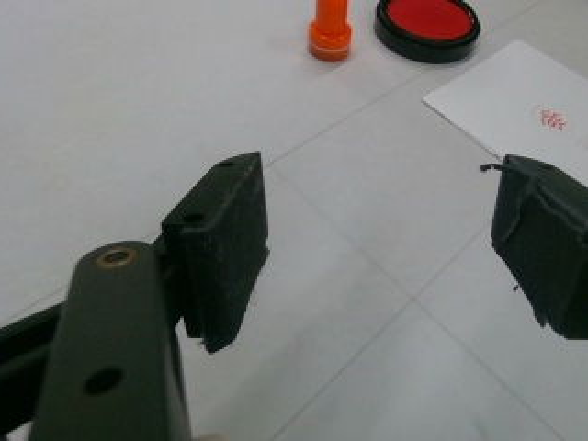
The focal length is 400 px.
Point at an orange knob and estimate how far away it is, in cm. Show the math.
Position in the image: (329, 28)
Edges: (309, 31), (350, 31)
Span in the image = 350 − 309 = 41 px
Real span ≈ 2.3 cm
Distance = focal length × real span / span in the image = 400 × 2.3 / 41 = 22.4 cm
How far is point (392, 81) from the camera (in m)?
0.234
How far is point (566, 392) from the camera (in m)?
0.145
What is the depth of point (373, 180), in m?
0.190
